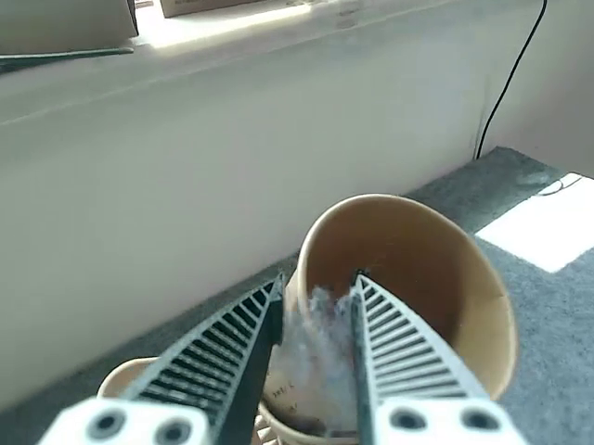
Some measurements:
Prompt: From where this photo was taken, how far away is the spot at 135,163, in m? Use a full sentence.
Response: From where the picture was taken, the spot at 135,163 is about 0.348 metres away.

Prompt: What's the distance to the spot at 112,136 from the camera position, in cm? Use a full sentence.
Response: The camera sees the spot at 112,136 at a depth of 32.8 centimetres.

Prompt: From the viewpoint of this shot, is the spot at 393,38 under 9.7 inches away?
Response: no

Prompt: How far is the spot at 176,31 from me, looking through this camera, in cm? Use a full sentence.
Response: Relative to the camera, the spot at 176,31 sits at a depth of 31.5 centimetres.

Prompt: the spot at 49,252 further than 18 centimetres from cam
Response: yes

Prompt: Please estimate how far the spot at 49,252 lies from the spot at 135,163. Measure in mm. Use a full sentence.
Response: The segment joining the spot at 49,252 and the spot at 135,163 has a length of 100 millimetres.

